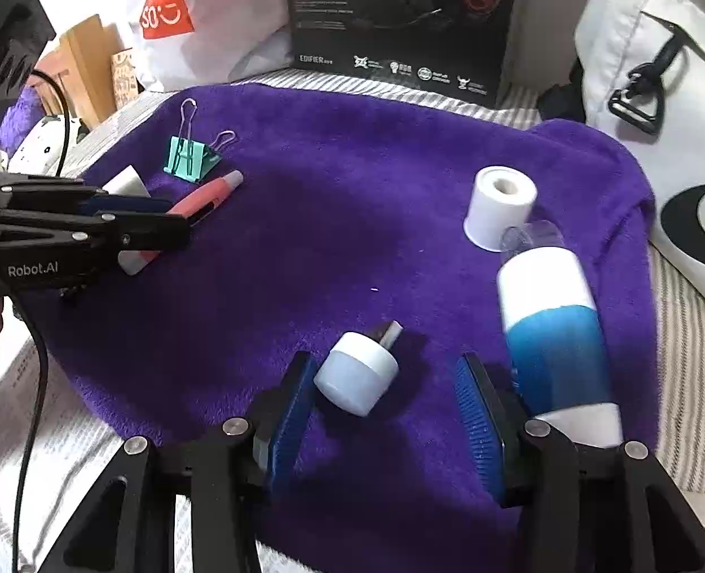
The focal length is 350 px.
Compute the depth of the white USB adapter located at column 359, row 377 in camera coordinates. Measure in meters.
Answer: 0.110 m
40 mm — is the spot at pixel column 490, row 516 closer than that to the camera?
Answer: no
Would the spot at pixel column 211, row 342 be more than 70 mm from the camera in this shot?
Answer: yes
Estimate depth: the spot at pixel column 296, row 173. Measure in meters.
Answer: 0.200 m
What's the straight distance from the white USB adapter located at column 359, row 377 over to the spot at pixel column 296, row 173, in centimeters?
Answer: 13.8 cm
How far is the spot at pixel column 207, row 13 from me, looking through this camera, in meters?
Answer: 0.225 m
